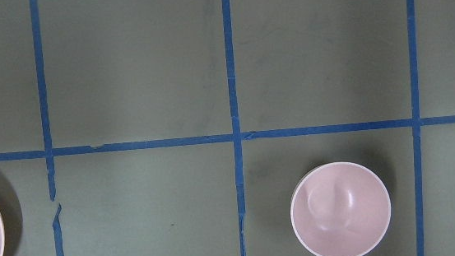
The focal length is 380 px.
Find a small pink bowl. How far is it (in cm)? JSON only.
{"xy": [341, 209], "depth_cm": 50.5}
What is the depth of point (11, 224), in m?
0.499
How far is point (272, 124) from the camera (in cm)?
50.0
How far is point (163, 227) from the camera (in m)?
0.504
